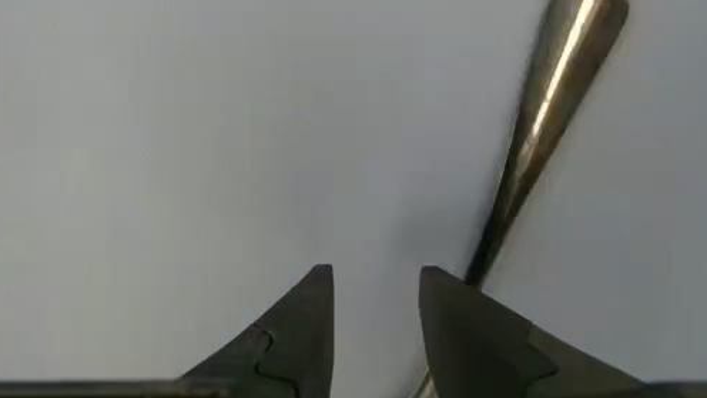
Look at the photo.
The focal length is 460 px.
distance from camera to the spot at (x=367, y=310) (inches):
5.1
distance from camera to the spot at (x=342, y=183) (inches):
4.8
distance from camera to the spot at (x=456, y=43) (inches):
4.4
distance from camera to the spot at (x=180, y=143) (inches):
4.8
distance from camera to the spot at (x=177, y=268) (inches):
5.1
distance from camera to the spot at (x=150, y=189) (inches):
5.0
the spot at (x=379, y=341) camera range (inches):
5.1
